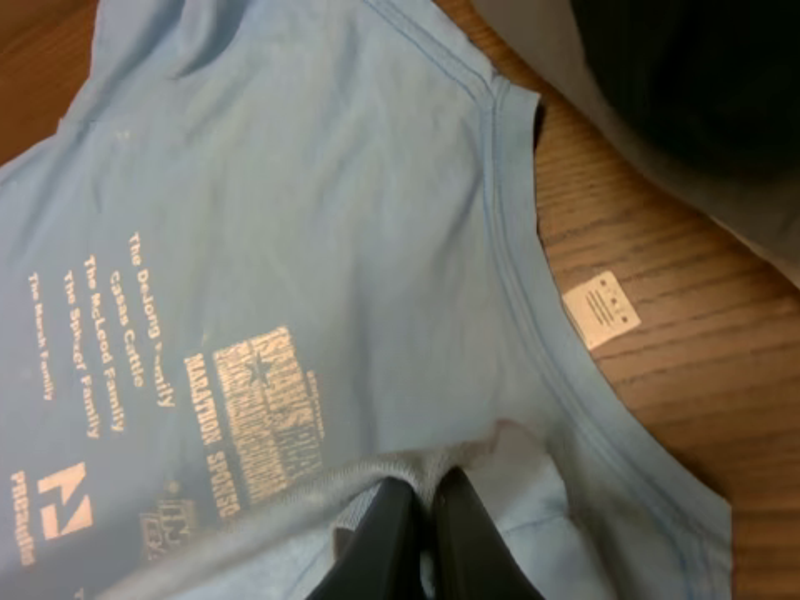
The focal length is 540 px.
If this photo were rotated a quarter turn clockwise, which part would the white tag at pixel (605, 309) end up in, bottom or top?
=> bottom
Suppose two copies of the collar slid sideways at the same speed in opposite directions. Which way, right or left, is the one that exits the photo first going?
=> right
Which way must the camera pan, right or left, for the white tag at pixel (605, 309) to arrive at the middle of the frame?
=> right
